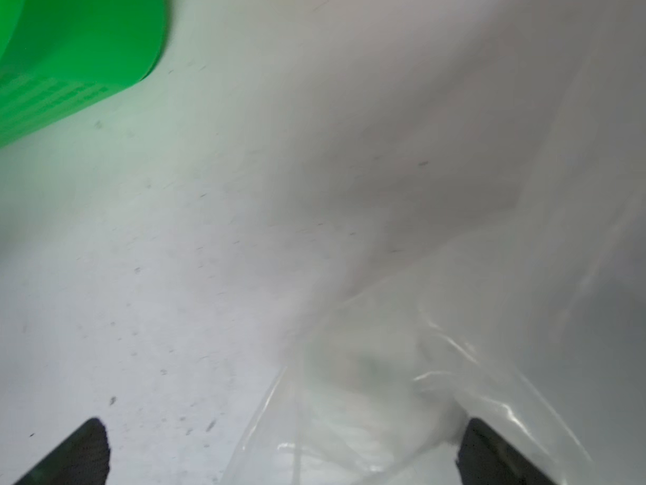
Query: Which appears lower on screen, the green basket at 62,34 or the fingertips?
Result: the fingertips
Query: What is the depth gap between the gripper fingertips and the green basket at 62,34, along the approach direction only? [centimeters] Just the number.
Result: 11.1
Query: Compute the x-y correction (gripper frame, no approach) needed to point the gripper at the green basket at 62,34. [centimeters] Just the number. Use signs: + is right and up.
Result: [-9.6, 9.1]
